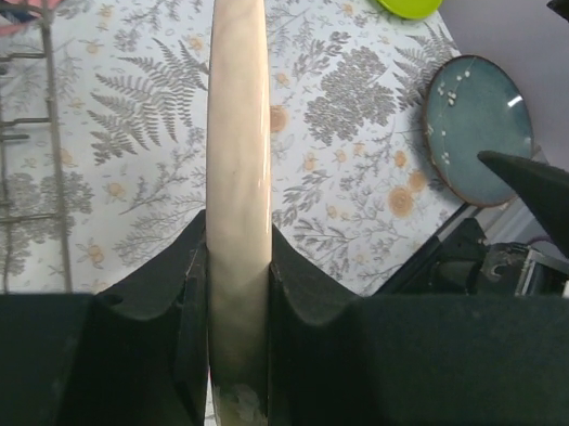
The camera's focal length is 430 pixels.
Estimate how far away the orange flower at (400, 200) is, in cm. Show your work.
Physical size ≈ 3.9 cm
Edge pixels: (400, 186), (400, 217)
Apparent size = 217 - 186 = 31 px
Distance from the camera = focal length * physical size / apparent size = 430 * 3.9 / 31 = 54.1 cm
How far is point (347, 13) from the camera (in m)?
0.547
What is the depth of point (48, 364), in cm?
3.1
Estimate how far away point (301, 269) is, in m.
0.093
